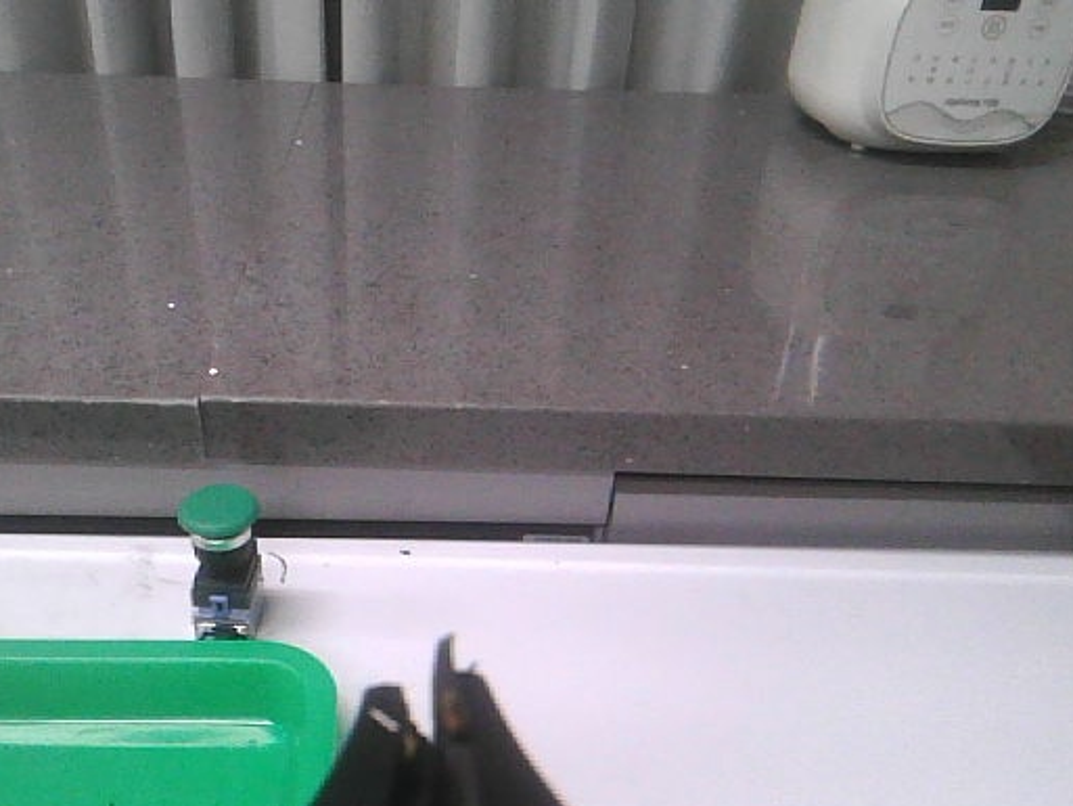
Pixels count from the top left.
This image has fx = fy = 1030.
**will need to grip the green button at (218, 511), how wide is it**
Approximately 0.04 metres

